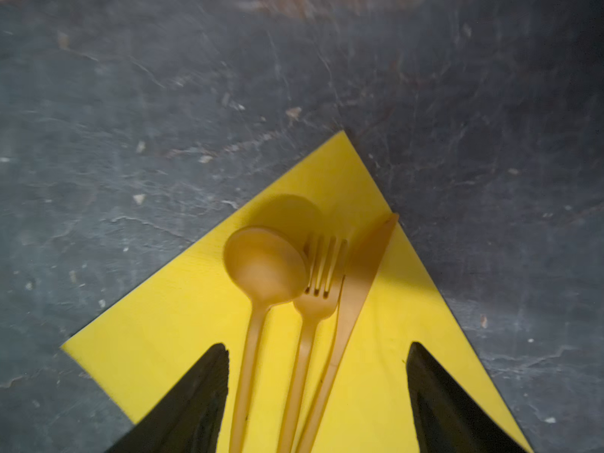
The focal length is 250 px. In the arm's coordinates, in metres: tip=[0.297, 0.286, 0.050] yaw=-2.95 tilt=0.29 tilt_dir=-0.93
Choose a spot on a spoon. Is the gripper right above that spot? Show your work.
Spoon: at (265, 266)
Where the gripper would land: (322, 310)
Error right in the image ≈ -0.025 m
Error up in the image ≈ 0.025 m
Image right, in the arm's axes = (cos(yaw), sin(yaw)) = (cos(-2.95), sin(-2.95)) = (-0.982, -0.190)
Image up, in the arm's axes = (-sin(yaw), cos(yaw)) = (0.190, -0.982)
Move = error right * image right + error up * image up = -0.025 * (-0.982, -0.190) + 0.025 * (0.190, -0.982) = (0.029, -0.020) m
New position = tip + move = (0.297, 0.286) + (0.029, -0.020) = (0.326, 0.266) m
Distance to move = sqrt(0.029^2 + (-0.020)^2) = 0.035 m
Lined up (within 0.02 m)? 0.035 >= 0.02, so no
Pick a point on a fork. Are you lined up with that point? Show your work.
Fork: at (320, 291)
Where the gripper would land: (322, 310)
Error right in the image ≈ -0.001 m
Error up in the image ≈ 0.009 m
Image right, in the arm's axes = (cos(yaw), sin(yaw)) = (cos(-2.95), sin(-2.95)) = (-0.982, -0.190)
Image up, in the arm's axes = (-sin(yaw), cos(yaw)) = (0.190, -0.982)
Move = error right * image right + error up * image up = -0.001 * (-0.982, -0.190) + 0.009 * (0.190, -0.982) = (0.003, -0.009) m
New position = tip + move = (0.297, 0.286) + (0.003, -0.009) = (0.300, 0.277) m
Distance to move = sqrt(0.003^2 + (-0.009)^2) = 0.009 m
Lined up (within 0.02 m)? 0.009 < 0.02, so yes
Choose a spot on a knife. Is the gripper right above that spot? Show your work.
Knife: at (361, 274)
Where the gripper would land: (322, 310)
Error right in the image ≈ 0.019 m
Error up in the image ≈ 0.019 m
Image right, in the arm's axes = (cos(yaw), sin(yaw)) = (cos(-2.95), sin(-2.95)) = (-0.982, -0.190)
Image up, in the arm's axes = (-sin(yaw), cos(yaw)) = (0.190, -0.982)
Move = error right * image right + error up * image up = 0.019 * (-0.982, -0.190) + 0.019 * (0.190, -0.982) = (-0.015, -0.022) m
New position = tip + move = (0.297, 0.286) + (-0.015, -0.022) = (0.282, 0.264) m
Distance to move = sqrt((-0.015)^2 + (-0.022)^2) = 0.027 m
Lined up (within 0.02 m)? 0.027 >= 0.02, so no
